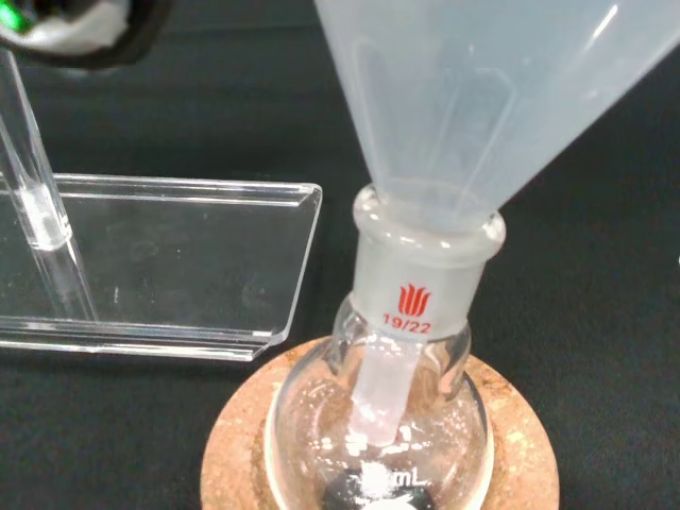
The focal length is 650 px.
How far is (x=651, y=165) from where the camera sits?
0.303 m

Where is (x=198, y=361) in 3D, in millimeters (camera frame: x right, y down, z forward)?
(-47, 34, 209)

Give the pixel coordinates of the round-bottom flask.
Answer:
(377, 424)

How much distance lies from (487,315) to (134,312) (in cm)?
12.3

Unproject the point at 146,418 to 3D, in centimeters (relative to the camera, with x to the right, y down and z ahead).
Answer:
(-5.8, 4.8, 19.2)

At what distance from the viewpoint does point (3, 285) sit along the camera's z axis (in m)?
0.241

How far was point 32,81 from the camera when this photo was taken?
406mm

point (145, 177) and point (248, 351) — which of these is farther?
point (145, 177)

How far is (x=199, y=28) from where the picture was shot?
1.575ft

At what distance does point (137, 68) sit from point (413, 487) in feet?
1.205

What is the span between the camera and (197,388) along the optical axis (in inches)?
7.90

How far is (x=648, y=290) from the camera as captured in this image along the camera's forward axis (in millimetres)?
233

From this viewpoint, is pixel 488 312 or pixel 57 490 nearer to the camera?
pixel 57 490

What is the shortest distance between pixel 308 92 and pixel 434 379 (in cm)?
28.6

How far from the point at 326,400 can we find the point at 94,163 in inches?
9.30

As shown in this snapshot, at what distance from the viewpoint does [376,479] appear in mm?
125

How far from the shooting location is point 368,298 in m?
0.117

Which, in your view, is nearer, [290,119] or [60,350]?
[60,350]
